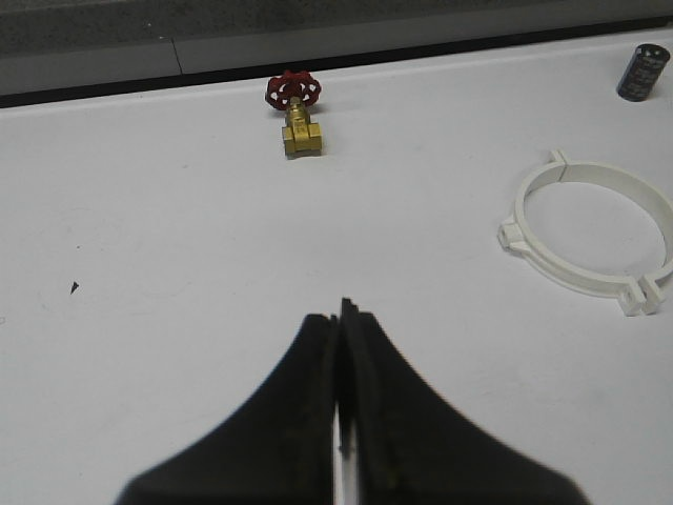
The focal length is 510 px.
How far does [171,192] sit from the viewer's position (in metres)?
0.443

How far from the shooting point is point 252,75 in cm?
54.7

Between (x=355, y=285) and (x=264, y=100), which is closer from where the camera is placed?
(x=355, y=285)

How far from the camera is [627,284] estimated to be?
36.1cm

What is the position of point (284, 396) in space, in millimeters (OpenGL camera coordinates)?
(-8, -27, -83)

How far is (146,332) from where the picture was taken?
0.361 m

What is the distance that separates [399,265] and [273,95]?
211mm

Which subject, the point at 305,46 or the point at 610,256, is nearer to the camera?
the point at 610,256

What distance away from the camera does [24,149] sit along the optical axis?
475mm

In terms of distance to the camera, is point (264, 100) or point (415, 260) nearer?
point (415, 260)

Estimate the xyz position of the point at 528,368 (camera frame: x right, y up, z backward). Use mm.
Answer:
(126, -92, -341)

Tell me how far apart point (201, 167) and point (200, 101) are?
0.305 feet

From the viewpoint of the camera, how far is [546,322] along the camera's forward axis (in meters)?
0.363

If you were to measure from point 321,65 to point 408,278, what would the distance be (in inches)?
11.00

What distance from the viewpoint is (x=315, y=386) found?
8.7 cm

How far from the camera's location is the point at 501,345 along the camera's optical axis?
0.352m

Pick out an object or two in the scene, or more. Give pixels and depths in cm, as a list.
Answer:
- clamps (589,234): 41.0 cm

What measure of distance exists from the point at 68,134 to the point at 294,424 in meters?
0.495
